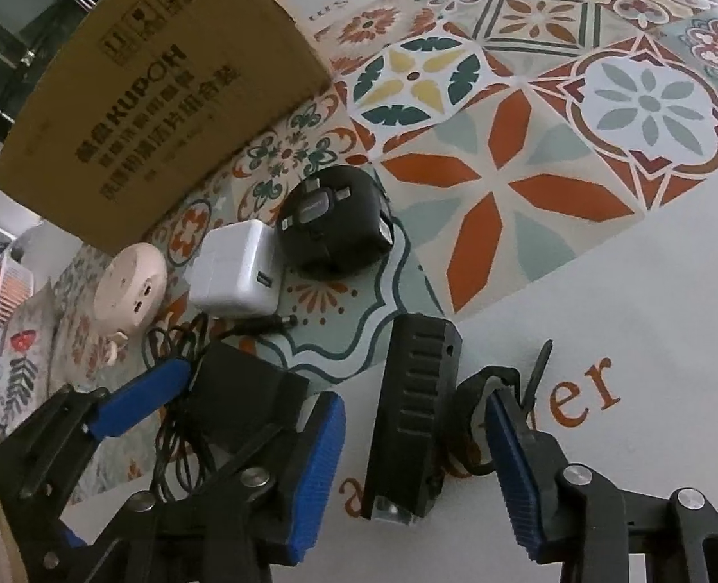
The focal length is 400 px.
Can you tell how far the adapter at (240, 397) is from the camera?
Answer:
6.0 inches
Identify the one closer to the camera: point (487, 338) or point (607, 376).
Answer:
Point (607, 376)
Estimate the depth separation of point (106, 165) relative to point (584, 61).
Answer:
2.5 inches
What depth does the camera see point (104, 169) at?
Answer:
8.8 inches
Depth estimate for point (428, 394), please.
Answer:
4.5 inches
